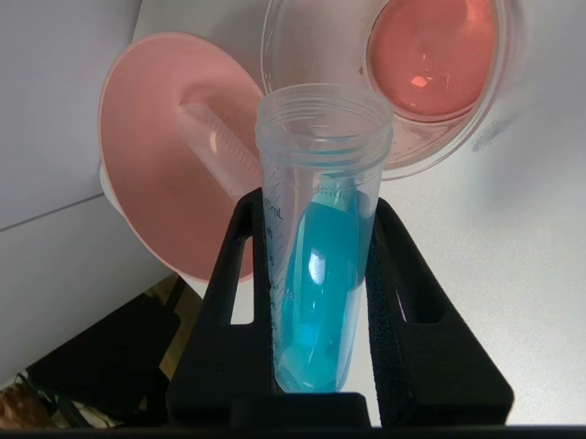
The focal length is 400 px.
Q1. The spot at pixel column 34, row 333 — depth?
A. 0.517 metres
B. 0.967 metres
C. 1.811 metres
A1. A

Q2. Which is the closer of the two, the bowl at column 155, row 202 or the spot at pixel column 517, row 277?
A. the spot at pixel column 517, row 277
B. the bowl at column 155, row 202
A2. A

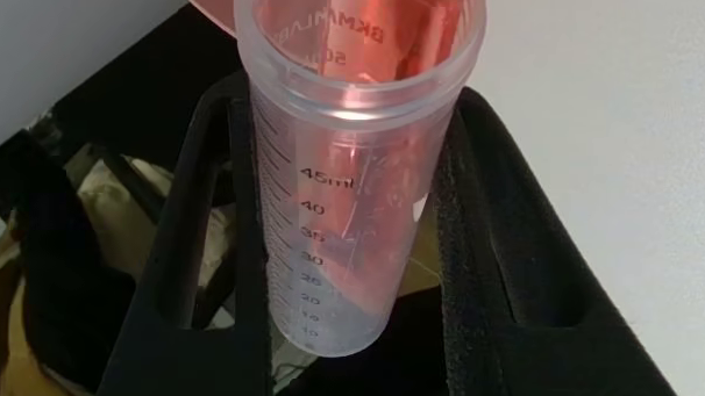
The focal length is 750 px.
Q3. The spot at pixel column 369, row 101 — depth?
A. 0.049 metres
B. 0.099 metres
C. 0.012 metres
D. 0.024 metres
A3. B

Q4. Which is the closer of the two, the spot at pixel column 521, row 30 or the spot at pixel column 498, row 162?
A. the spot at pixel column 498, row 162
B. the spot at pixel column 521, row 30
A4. A

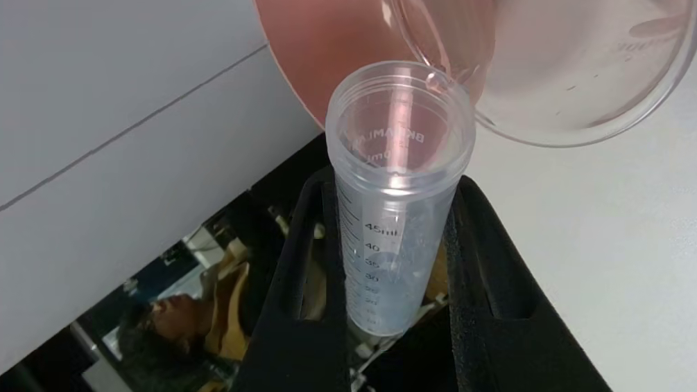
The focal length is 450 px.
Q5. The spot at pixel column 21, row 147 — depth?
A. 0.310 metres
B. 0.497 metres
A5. A

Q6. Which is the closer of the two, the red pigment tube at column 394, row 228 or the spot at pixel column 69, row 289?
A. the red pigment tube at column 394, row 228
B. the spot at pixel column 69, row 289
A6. A

